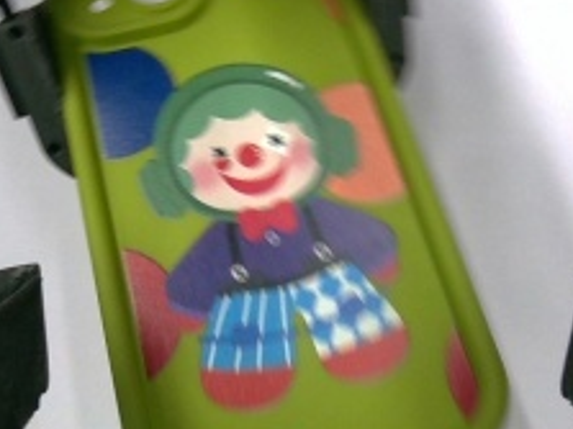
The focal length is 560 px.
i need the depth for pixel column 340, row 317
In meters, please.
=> 0.112 m
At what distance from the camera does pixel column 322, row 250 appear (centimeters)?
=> 11.6 cm
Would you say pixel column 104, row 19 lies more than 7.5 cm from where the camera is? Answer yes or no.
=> Yes
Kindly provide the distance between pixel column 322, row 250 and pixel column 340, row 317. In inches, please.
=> 0.6 in
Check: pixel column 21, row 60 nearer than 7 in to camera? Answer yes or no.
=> Yes
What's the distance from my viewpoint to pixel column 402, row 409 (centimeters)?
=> 10.7 cm
